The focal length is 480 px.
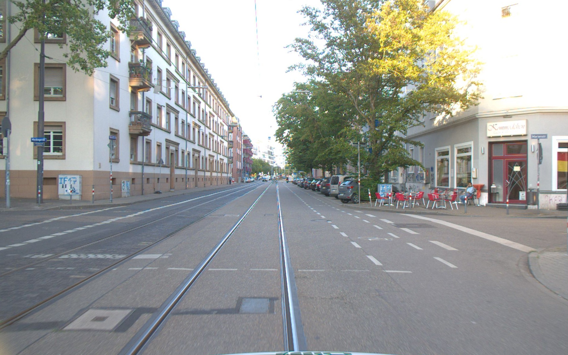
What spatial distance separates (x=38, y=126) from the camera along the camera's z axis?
27235mm

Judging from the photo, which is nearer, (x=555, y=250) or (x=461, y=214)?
(x=555, y=250)

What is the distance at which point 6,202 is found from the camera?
24.2m

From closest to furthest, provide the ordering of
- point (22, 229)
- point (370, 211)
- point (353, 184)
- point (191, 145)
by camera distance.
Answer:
point (22, 229), point (370, 211), point (353, 184), point (191, 145)

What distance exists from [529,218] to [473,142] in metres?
8.24

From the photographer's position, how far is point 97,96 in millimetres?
27770

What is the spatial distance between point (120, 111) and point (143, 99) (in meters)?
5.86

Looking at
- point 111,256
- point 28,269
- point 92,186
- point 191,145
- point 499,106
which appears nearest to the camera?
point 28,269

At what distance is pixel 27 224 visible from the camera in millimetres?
15456

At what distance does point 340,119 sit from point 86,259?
3520 cm

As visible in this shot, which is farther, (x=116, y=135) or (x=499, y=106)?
(x=116, y=135)

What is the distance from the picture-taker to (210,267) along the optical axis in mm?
8222

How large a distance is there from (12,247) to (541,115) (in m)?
22.6

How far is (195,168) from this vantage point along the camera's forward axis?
6099 centimetres

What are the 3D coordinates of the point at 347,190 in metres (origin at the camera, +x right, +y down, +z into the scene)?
(3.67, 0.96, 29.92)

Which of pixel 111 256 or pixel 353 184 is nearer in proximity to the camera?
pixel 111 256

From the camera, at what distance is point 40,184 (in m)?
27.2

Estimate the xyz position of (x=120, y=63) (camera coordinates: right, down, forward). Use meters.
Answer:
(-11.19, -7.03, 31.78)

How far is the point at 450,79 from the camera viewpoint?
83.5 feet

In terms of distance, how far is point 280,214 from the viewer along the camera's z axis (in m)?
20.3

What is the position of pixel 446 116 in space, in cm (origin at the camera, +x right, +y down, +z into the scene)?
(998, -350, 3013)

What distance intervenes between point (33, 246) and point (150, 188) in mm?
29410

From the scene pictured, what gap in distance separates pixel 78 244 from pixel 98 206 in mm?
14401
